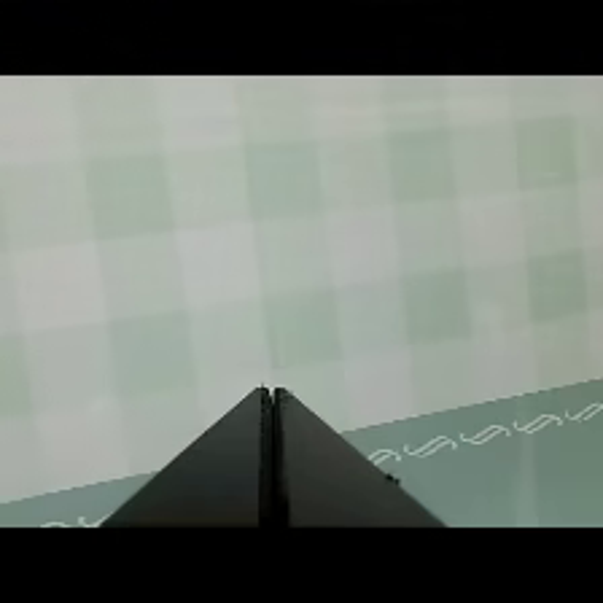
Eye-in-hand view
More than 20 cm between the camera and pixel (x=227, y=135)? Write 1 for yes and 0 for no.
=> 1
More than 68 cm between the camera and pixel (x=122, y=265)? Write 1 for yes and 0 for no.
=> 0
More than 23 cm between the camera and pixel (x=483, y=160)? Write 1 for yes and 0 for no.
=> 1
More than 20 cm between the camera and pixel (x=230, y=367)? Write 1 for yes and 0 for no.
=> 1
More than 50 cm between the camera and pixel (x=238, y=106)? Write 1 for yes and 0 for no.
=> 0
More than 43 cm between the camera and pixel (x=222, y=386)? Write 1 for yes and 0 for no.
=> 0
